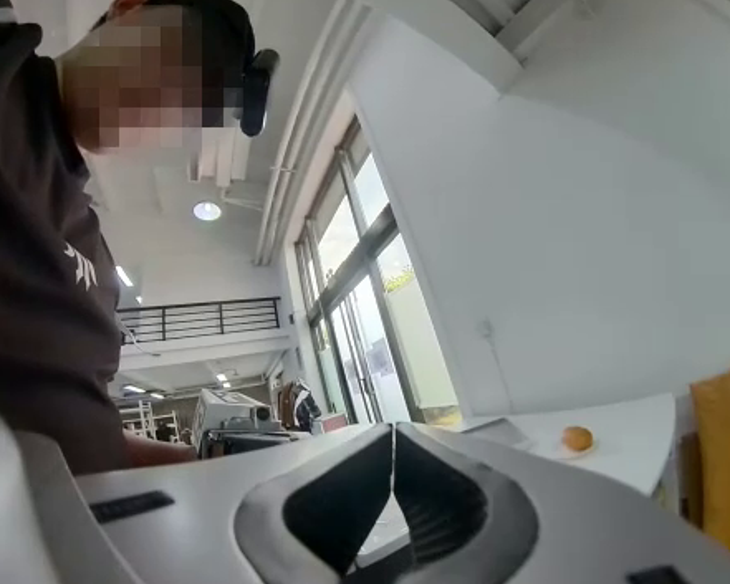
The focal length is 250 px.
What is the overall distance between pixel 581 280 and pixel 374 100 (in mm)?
2452

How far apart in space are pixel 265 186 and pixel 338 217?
86.22 inches

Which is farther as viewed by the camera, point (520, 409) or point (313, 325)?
point (313, 325)

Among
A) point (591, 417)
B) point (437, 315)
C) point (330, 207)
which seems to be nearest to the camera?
point (591, 417)

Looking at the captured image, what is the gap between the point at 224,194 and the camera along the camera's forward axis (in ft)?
15.672

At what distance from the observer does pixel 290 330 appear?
5.868m

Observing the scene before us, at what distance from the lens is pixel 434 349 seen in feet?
7.709

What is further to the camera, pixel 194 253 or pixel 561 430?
pixel 194 253

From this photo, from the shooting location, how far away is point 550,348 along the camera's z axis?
41.02 inches

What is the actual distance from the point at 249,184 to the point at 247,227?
1.605 m

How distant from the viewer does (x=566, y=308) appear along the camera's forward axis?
96.1 cm

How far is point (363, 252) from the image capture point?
3.096m

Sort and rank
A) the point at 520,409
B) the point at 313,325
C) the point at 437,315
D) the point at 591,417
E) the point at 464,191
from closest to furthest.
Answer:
the point at 591,417
the point at 520,409
the point at 464,191
the point at 437,315
the point at 313,325

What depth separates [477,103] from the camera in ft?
3.994

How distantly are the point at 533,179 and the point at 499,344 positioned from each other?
94.2 centimetres

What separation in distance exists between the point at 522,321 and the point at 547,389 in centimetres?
39.4

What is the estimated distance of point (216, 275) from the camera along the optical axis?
5.940m

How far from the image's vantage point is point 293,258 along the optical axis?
590.5 cm

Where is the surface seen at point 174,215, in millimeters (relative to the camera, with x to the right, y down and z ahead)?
(-4558, -1810, 5157)

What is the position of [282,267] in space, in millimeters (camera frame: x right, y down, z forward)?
(-2053, -616, 6076)

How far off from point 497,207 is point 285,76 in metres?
3.514

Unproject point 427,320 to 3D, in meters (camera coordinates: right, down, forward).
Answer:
(0.623, 0.281, 2.401)

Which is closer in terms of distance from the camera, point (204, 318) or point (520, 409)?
point (520, 409)
